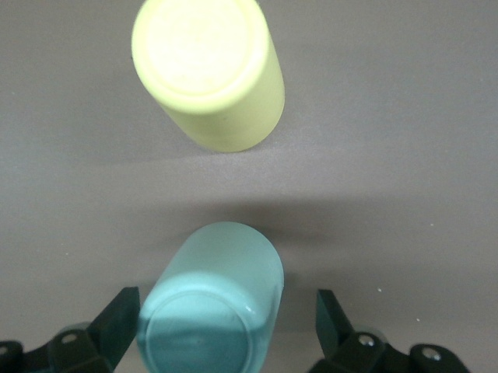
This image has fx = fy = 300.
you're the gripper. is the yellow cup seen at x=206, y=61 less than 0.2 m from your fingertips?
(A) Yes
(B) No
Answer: (A) Yes
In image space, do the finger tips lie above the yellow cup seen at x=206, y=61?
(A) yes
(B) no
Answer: (B) no
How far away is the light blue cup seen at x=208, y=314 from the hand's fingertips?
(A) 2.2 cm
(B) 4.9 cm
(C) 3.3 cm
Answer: (B) 4.9 cm
